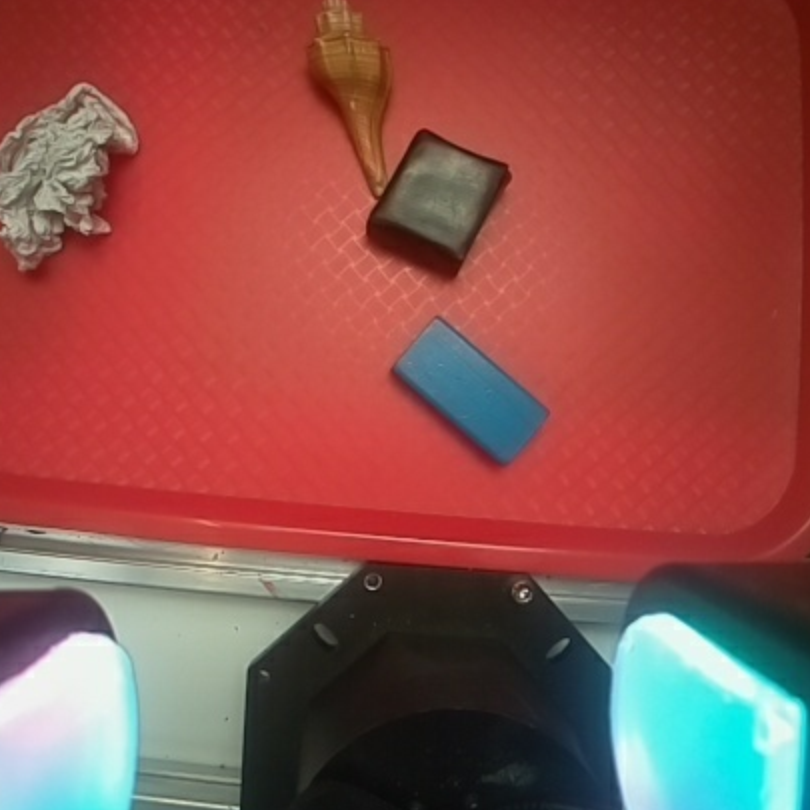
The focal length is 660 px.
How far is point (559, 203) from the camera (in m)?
0.293
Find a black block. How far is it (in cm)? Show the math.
Position in the image: (441, 199)
Edges: (408, 253), (466, 150)
Size in pixels = √((466 − 408)² + (253 − 150)²) = 118 px
Physical size ≈ 4.9 cm
Distance from the camera = focal length × physical size ÷ size in pixels = 660 × 4.9 ÷ 118 = 27.4 cm
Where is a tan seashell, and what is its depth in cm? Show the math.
Position in the image: (349, 85)
Edges: (332, 104), (390, 73)
Size in pixels = √((390 − 332)² + (104 − 73)²) = 66 px
Physical size ≈ 2.9 cm
Distance from the camera = focal length × physical size ÷ size in pixels = 660 × 2.9 ÷ 66 = 29.0 cm
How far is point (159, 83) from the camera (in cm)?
30.0
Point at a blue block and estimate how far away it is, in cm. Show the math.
Position in the image: (471, 389)
Edges: (413, 342), (529, 442)
Size in pixels = √((529 − 413)² + (442 − 342)²) = 153 px
Physical size ≈ 6.5 cm
Distance from the camera = focal length × physical size ÷ size in pixels = 660 × 6.5 ÷ 153 = 28.0 cm
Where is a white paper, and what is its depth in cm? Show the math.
Position in the image: (53, 171)
Edges: (24, 117), (99, 235)
Size in pixels = √((99 − 24)² + (235 − 117)²) = 140 px
Physical size ≈ 6.0 cm
Distance from the camera = focal length × physical size ÷ size in pixels = 660 × 6.0 ÷ 140 = 28.3 cm
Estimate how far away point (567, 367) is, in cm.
28.9
